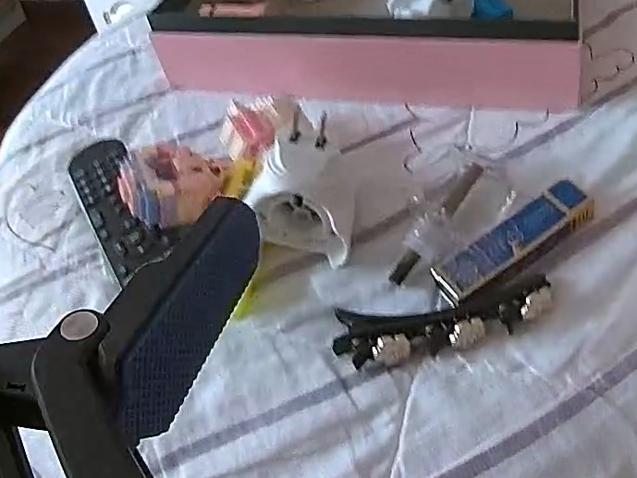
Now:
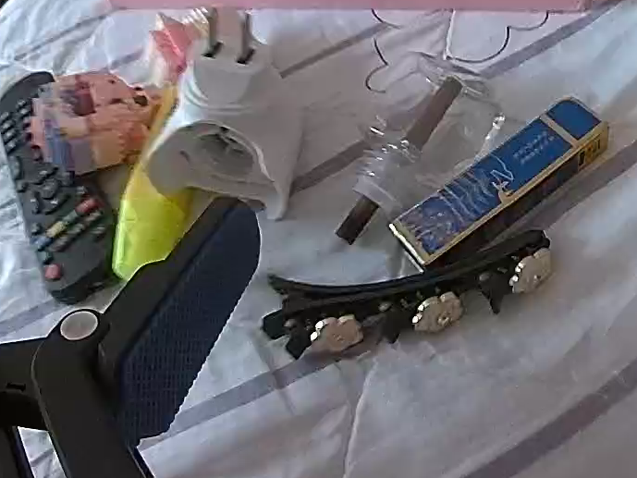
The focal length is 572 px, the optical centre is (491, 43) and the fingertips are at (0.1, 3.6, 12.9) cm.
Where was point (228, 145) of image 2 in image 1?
[297, 209]
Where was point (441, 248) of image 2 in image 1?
[470, 287]
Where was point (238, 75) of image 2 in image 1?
[316, 157]
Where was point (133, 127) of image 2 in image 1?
[211, 191]
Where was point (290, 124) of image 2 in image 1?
[349, 194]
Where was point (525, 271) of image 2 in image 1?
[532, 303]
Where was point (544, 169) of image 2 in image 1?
[545, 231]
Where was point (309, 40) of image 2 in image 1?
[356, 128]
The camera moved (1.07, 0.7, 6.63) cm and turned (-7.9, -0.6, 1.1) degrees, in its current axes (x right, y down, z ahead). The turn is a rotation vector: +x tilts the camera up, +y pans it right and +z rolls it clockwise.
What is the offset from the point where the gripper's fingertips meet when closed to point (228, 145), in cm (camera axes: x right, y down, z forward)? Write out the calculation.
Same point in image 1: (297, 209)
Lens distortion: too large to triangulate
Depth ~ 18.6 cm
Right of the camera ~ -9.4 cm
Down from the camera ~ 3.6 cm
Offset = (right, down, depth) - fingertips = (-9.4, 3.6, 18.6) - (0.1, 3.6, 12.9) = (-9.5, 0.0, 5.7) cm
Between the fingers? no
